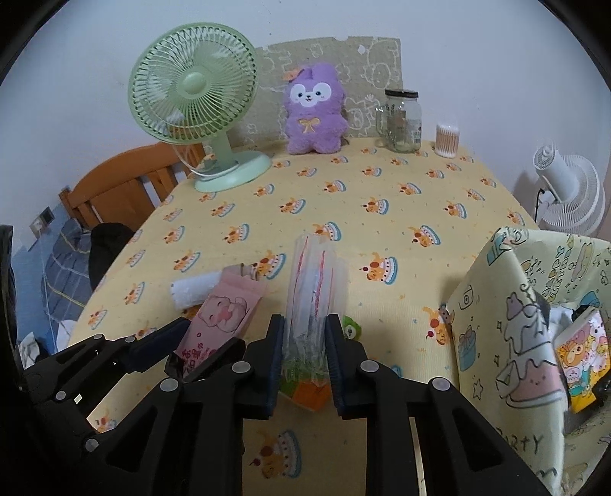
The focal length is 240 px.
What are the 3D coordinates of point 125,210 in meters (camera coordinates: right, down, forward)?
(-0.718, -0.213, 0.731)

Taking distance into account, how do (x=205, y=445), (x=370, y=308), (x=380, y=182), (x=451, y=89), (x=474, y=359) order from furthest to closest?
(x=451, y=89) > (x=380, y=182) > (x=370, y=308) > (x=474, y=359) > (x=205, y=445)

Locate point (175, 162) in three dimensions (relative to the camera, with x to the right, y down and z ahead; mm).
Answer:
(-389, -305, 590)

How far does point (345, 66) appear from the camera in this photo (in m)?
0.401

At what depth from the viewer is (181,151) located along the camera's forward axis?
0.561 meters

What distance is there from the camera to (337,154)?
1.493ft

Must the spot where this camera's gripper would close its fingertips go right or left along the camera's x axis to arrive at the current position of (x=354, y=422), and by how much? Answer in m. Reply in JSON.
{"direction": "right", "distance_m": 0.034}

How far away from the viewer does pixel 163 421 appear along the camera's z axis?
0.048m

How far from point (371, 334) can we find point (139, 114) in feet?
1.415

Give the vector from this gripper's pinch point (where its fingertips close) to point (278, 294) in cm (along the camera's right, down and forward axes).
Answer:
(-2.5, -0.6, 9.2)

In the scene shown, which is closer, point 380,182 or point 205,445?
point 205,445

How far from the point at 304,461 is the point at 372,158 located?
1.570ft

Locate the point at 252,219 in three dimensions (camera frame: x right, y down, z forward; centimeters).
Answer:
(-7.1, -6.1, 32.1)

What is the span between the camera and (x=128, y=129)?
51.6 centimetres

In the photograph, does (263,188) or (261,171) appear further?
(261,171)

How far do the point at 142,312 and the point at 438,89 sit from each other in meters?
0.738

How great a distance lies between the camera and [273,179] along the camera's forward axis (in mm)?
406

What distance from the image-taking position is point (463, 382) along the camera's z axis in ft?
0.386

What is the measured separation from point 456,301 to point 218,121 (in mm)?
401

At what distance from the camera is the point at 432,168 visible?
371mm

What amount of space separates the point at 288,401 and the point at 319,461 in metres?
0.051

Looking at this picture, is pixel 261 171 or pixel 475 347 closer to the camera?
pixel 475 347

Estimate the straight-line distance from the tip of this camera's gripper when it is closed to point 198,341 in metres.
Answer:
0.072

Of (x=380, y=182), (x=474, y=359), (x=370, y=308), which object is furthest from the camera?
(x=380, y=182)

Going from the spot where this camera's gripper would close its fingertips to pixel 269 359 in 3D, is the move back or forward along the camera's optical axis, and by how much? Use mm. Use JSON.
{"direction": "back", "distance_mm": 44}

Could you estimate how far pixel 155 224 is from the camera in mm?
371

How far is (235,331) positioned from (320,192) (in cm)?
26.5
